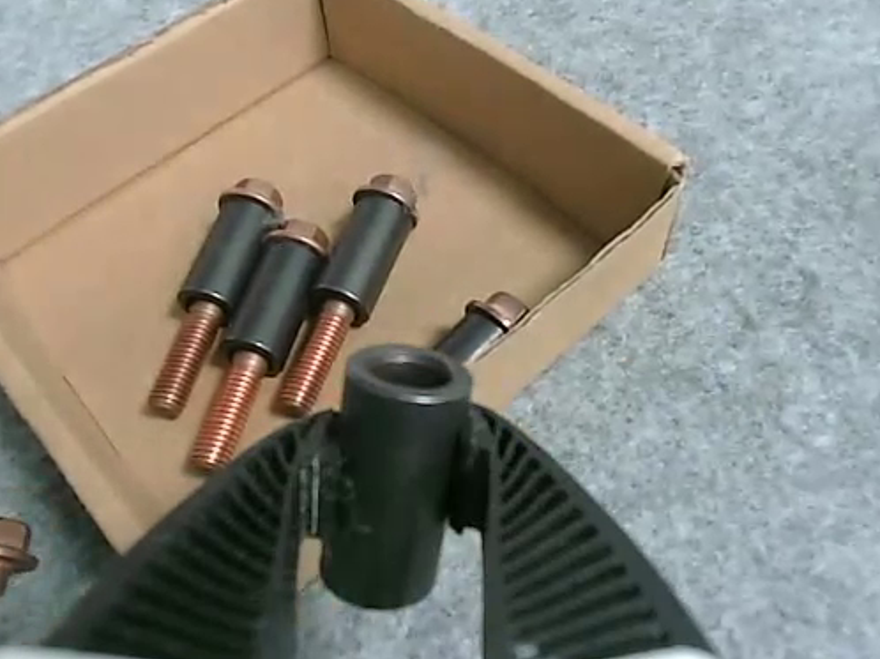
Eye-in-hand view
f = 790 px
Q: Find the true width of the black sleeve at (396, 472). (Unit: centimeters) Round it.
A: 2 centimeters
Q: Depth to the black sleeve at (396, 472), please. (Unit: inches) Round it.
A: 5 inches
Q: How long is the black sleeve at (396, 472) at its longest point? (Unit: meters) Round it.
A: 0.04 meters
